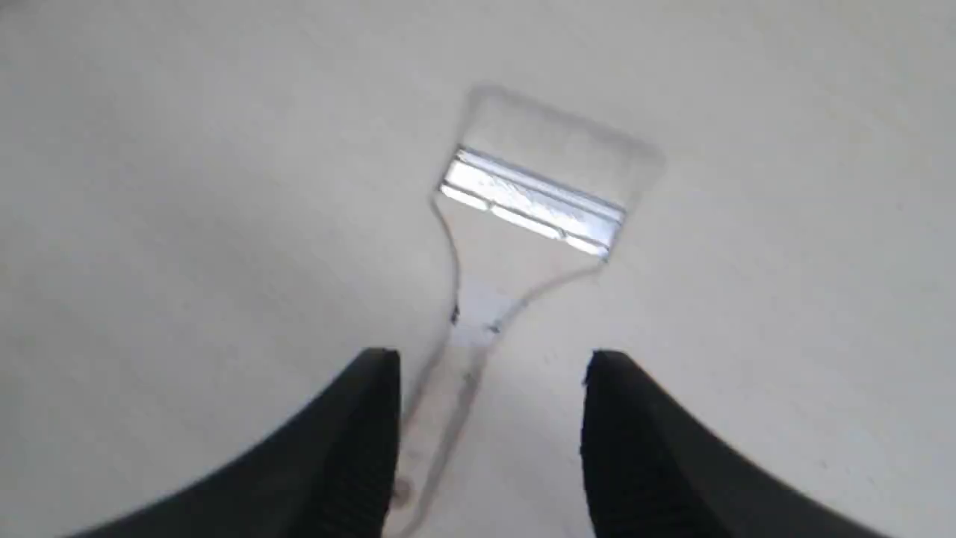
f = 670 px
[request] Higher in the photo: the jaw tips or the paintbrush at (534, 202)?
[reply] the paintbrush at (534, 202)
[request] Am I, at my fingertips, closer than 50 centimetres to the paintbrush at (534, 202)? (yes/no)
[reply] yes
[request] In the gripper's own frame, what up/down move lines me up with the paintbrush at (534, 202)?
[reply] down by 3.4 centimetres
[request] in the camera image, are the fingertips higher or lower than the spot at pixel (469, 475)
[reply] higher
